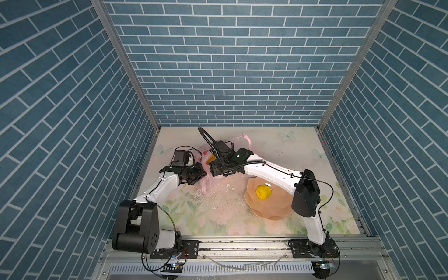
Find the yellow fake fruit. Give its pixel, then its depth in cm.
(264, 191), 86.4 cm
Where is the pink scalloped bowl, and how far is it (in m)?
(256, 204), 0.881 m
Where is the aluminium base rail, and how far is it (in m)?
(253, 250), 0.766 m
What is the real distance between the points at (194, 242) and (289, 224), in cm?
44.8
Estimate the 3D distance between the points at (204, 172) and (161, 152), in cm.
45.4
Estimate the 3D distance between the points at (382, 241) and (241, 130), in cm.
95.1
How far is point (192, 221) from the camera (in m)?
0.830
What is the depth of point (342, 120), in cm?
104.7
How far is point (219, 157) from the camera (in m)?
0.635
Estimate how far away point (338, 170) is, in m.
1.071
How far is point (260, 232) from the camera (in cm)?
79.9
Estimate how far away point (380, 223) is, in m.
0.779
